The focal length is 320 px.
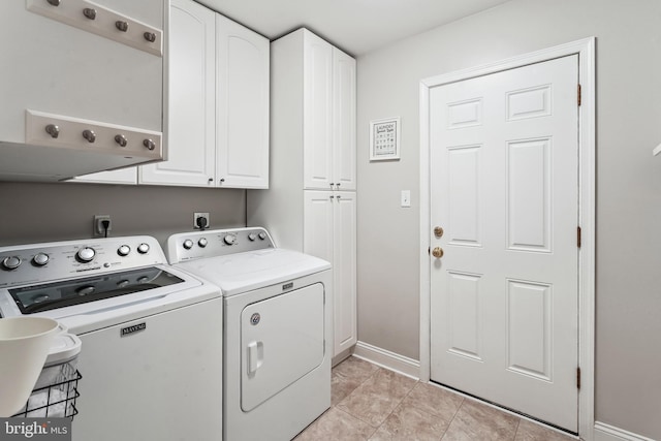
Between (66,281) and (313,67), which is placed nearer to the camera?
(66,281)

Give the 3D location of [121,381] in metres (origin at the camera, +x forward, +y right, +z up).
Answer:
(1.07, -0.71, -0.55)

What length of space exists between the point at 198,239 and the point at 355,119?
1522 mm

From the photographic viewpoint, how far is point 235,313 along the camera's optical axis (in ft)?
4.57

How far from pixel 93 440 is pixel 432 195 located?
82.0 inches

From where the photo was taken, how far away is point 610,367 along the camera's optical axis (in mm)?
1628

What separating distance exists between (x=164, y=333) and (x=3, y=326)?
73cm

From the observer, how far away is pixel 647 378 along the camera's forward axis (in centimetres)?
154

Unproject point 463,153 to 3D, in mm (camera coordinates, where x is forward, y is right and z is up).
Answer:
(2057, 866, 438)

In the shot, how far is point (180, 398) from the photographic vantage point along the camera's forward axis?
1.23 m

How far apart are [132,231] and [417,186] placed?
1853 mm

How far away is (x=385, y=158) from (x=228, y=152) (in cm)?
114

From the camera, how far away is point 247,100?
213 cm

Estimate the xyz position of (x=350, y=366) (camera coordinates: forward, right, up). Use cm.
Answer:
(247, 16, -114)

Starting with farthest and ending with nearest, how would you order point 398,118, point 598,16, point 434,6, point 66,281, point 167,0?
point 398,118 > point 434,6 > point 598,16 > point 66,281 > point 167,0

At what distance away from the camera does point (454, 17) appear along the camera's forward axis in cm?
202

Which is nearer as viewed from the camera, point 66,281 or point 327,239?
point 66,281

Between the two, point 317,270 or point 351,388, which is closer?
point 317,270

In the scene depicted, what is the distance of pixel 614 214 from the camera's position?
1.61m

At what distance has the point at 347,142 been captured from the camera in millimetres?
2486

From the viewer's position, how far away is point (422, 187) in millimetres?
2205

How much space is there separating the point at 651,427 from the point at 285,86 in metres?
2.78

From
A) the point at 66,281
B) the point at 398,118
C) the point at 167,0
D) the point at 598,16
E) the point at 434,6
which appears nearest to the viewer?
the point at 167,0
